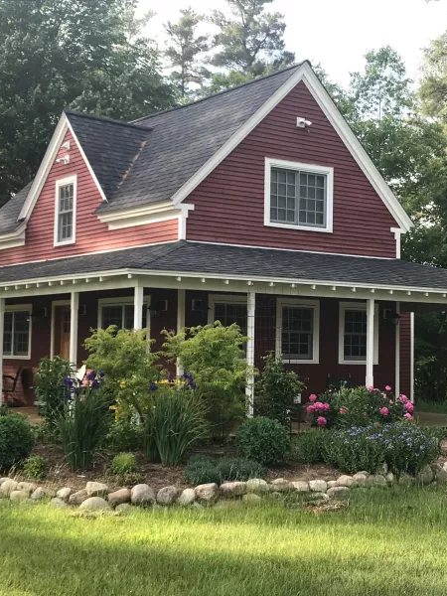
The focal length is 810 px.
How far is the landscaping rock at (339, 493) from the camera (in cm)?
935.2
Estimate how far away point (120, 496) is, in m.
8.602
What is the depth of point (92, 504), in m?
8.477
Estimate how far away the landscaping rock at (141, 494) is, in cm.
866.4
